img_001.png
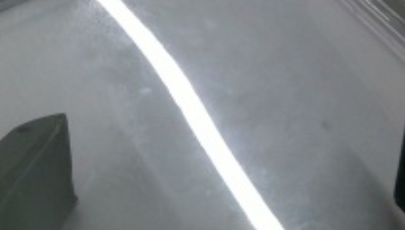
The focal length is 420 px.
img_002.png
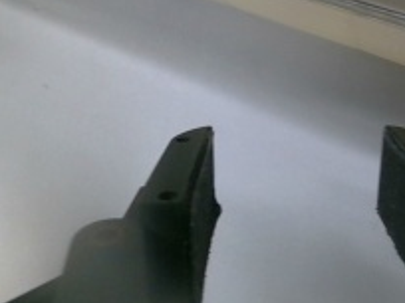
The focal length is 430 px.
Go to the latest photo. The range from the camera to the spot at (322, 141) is 16.4 centimeters.
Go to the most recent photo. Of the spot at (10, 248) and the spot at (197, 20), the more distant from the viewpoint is the spot at (10, 248).
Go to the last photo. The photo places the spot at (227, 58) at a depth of 18.5 centimeters.
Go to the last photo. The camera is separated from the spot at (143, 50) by 20.3 centimeters.
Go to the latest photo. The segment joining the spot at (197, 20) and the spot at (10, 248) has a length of 14.3 centimeters.
